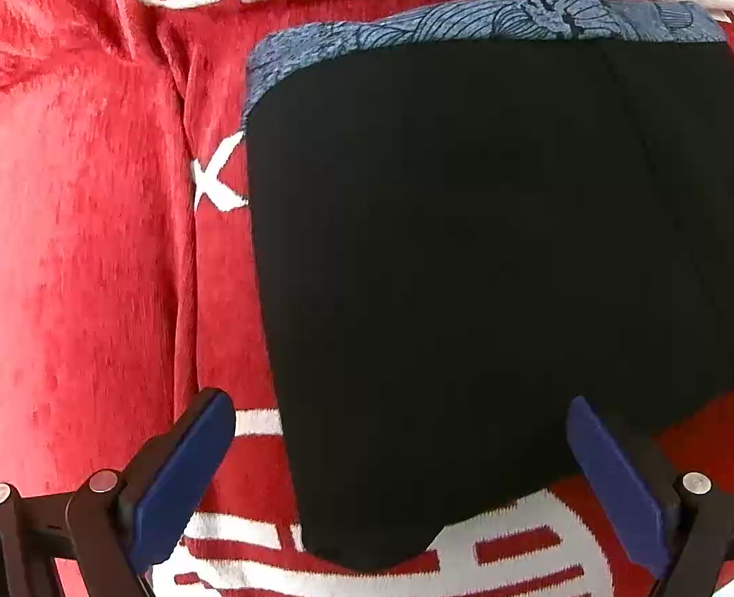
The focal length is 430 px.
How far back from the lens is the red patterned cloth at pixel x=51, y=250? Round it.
22 centimeters
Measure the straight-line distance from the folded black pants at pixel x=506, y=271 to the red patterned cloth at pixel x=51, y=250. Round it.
27 centimeters
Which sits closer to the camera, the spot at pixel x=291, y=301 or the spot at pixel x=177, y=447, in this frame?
the spot at pixel x=177, y=447
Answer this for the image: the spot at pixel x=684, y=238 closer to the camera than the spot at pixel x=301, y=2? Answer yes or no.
yes
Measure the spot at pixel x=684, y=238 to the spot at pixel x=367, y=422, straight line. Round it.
13 centimeters
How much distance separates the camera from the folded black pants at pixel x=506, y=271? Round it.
13 centimeters
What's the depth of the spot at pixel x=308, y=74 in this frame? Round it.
14 centimeters
